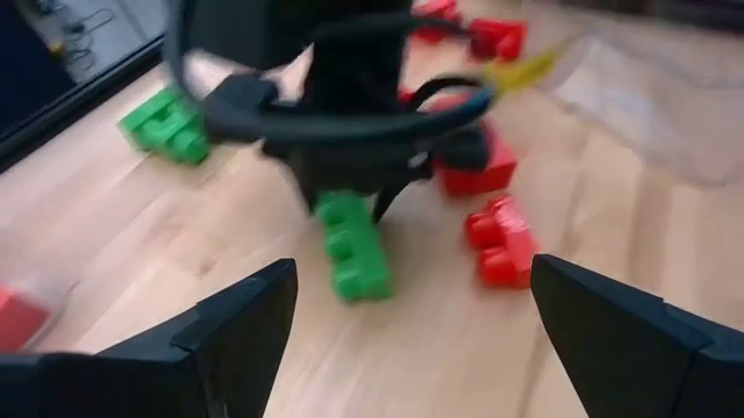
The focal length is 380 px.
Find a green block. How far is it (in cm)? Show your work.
Pixel: (355, 251)
Endpoints: (327, 253), (379, 240)
Size in pixels = √((379 - 327)² + (253 - 240)²) = 54 px
True size ≈ 3.8 cm
Distance = focal length × true size / size in pixels = 380 × 3.8 / 54 = 26.7 cm
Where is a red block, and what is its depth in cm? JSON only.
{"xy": [24, 317], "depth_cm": 25.4}
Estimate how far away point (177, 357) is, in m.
0.058
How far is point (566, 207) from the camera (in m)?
0.316
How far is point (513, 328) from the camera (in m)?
0.257
